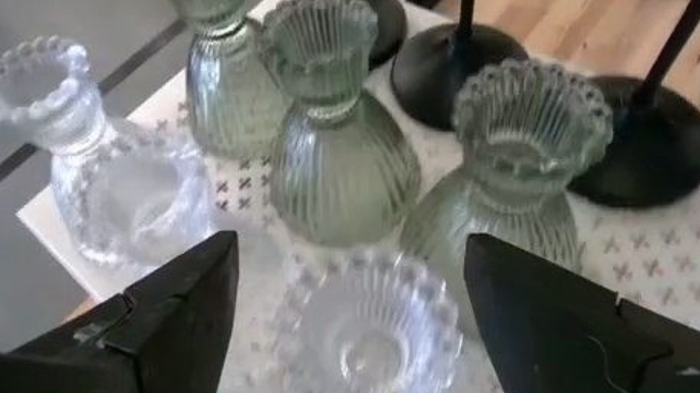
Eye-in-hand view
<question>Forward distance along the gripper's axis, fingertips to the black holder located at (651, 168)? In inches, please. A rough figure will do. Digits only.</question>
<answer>3</answer>
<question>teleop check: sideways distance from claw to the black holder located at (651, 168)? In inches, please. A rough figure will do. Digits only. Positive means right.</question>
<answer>5</answer>
